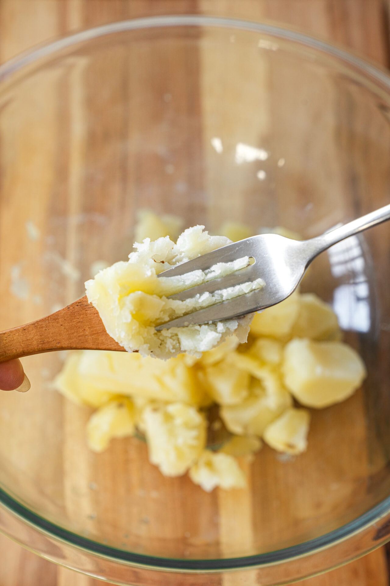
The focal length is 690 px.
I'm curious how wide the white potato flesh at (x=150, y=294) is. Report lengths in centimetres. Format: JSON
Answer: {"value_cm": 4.8}
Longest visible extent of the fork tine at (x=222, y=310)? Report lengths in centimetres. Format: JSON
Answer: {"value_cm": 4.8}
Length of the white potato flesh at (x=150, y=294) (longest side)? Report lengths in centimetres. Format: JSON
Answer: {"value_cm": 6.9}
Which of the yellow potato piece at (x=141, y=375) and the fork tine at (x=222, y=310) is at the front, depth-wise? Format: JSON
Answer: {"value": "fork tine"}
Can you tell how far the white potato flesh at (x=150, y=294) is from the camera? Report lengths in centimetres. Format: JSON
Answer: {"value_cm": 28.1}
